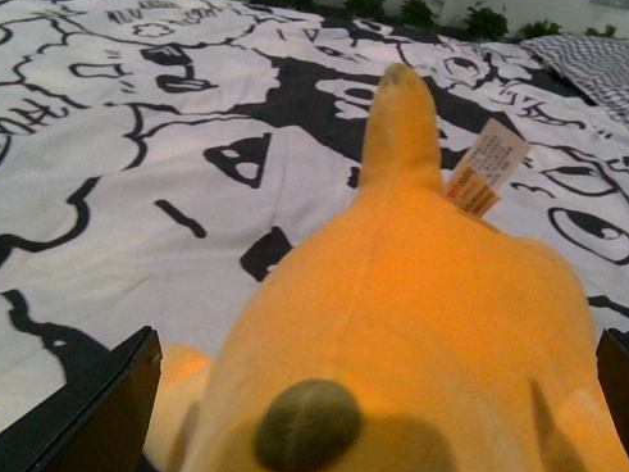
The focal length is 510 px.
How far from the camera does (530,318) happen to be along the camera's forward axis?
0.486 ft

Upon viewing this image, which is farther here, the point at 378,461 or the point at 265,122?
the point at 265,122

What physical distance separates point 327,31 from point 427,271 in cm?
96.3

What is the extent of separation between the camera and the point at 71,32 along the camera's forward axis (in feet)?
2.42

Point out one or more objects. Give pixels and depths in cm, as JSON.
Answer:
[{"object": "small paper tag", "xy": [486, 172], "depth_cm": 20.7}]

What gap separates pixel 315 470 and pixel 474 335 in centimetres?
6.4

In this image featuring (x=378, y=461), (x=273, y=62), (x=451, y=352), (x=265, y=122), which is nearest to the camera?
(x=378, y=461)

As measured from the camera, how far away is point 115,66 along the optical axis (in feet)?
2.14

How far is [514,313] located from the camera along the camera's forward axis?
14.5cm

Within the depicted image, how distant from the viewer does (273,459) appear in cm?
8.9

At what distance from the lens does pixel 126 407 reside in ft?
0.29

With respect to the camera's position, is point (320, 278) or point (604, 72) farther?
point (604, 72)

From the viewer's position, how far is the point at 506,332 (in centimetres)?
13.8

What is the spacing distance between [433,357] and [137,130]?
1.451 ft

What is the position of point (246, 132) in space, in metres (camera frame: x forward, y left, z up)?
(0.507, 0.067, 0.102)

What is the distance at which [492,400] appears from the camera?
11.8 centimetres

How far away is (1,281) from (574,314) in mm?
291

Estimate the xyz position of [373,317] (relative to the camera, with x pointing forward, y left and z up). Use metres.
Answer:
(0.127, -0.015, -0.020)
